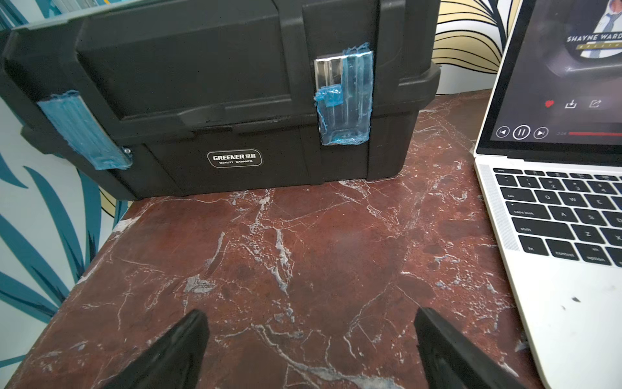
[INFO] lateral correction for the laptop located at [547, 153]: Right
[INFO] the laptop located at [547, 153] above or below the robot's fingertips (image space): Above
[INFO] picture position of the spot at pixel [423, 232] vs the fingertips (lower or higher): Higher
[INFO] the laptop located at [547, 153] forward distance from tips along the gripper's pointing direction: 0.17 m
